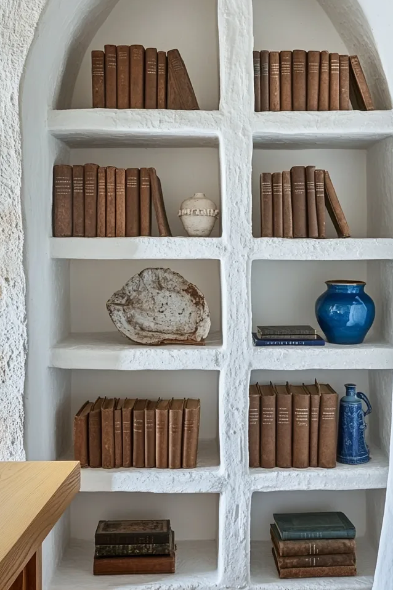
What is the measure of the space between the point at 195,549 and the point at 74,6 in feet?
7.12

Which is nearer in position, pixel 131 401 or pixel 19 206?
pixel 19 206

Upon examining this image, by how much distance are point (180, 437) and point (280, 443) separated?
0.38 metres

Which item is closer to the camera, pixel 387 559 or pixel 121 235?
pixel 387 559

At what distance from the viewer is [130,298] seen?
2.36m

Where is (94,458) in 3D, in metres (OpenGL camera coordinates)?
(-0.38, -0.61, -2.34)

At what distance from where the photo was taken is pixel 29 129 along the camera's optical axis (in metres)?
2.14

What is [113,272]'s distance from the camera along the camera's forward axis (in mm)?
2623

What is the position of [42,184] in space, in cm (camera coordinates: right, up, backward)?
(-56, 41, -225)

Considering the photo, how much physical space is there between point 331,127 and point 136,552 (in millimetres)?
1755

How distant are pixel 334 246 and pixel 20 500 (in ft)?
4.93

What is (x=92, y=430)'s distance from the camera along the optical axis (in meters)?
2.33

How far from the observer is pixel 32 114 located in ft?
7.08

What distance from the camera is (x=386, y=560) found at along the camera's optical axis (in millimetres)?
1824

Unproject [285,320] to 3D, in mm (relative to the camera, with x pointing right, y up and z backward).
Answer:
(383, -110, -2639)

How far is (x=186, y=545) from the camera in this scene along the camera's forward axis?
2.61m

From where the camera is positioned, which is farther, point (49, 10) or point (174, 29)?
point (174, 29)

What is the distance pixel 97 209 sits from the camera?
91.4 inches

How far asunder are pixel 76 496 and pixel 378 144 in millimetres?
1897

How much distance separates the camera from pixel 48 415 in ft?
7.66

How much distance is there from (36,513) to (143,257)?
1294 millimetres
